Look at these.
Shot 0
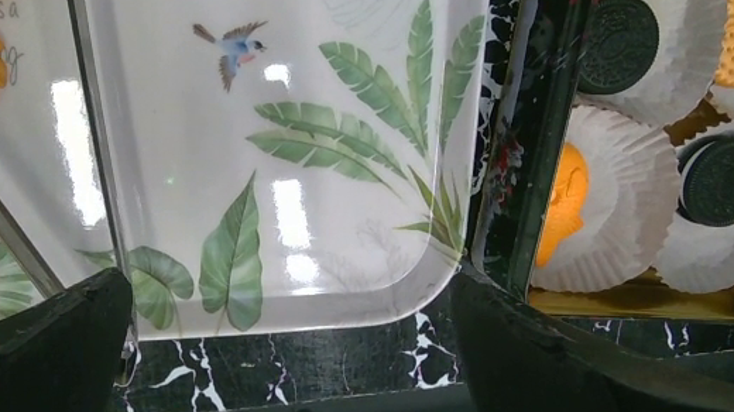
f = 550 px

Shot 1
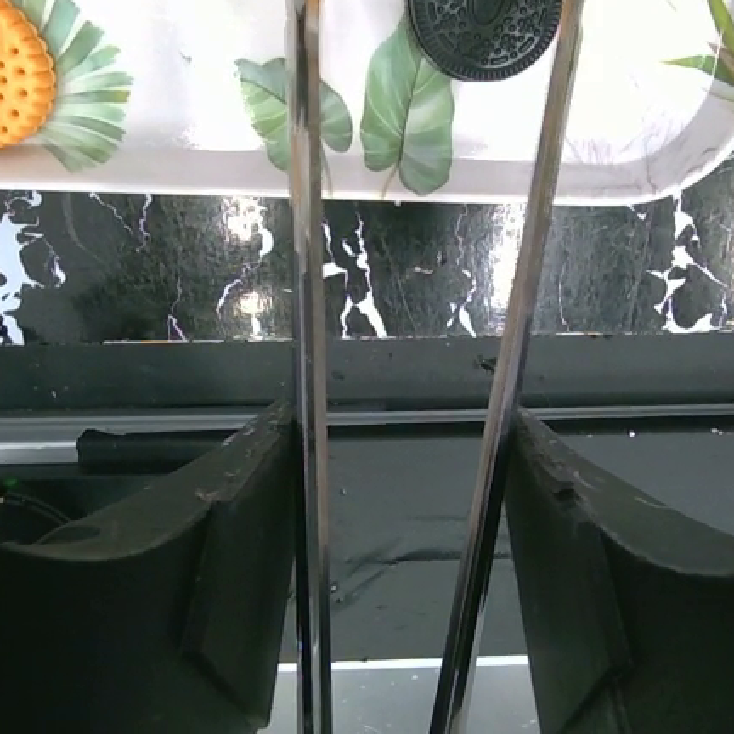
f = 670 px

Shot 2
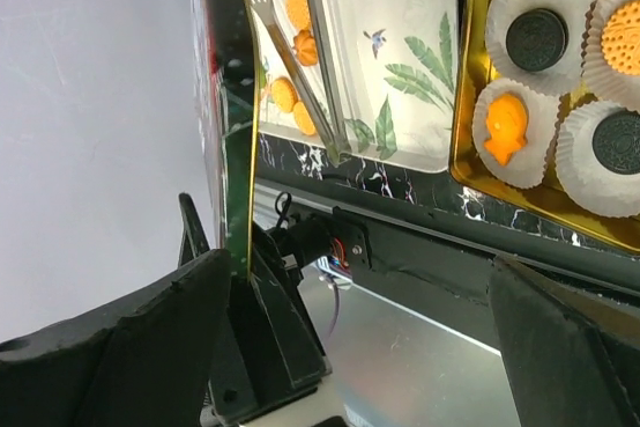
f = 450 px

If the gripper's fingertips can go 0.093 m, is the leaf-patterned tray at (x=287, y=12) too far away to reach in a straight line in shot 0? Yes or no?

Yes

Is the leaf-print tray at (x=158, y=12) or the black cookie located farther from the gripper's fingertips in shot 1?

leaf-print tray

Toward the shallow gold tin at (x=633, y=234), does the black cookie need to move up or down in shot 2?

down

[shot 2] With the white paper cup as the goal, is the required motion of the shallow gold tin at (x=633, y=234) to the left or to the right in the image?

left

